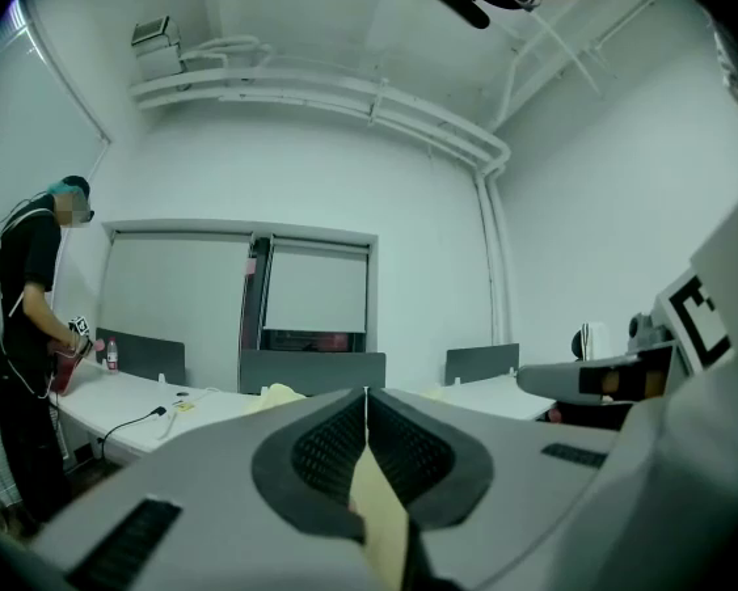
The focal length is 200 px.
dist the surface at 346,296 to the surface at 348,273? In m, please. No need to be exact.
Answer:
About 0.17m, straight-line.
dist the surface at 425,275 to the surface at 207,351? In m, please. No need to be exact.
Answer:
About 1.52m, straight-line.
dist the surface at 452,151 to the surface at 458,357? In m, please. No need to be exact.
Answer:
About 1.77m, straight-line.
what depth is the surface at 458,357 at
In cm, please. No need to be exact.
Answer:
Around 122cm.
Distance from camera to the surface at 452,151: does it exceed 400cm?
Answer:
Nope
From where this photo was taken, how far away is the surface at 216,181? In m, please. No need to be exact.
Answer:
About 1.03m from the camera.
